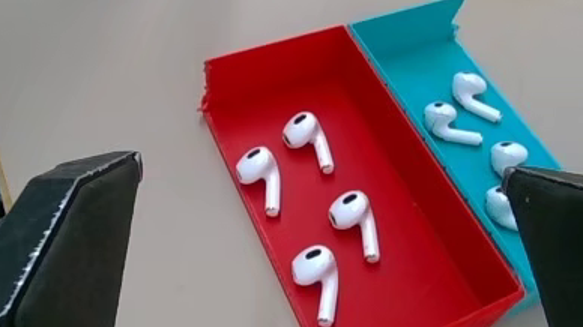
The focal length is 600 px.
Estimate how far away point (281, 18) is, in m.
0.32
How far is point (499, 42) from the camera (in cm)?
32.4
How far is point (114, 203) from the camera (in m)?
0.09
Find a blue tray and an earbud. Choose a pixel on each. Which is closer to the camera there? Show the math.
Blue tray: pixel (415, 51), depth ≈ 31.0 cm
Earbud: pixel (301, 132), depth ≈ 26.5 cm
Comparison: 26.5 < 31.0
Answer: earbud
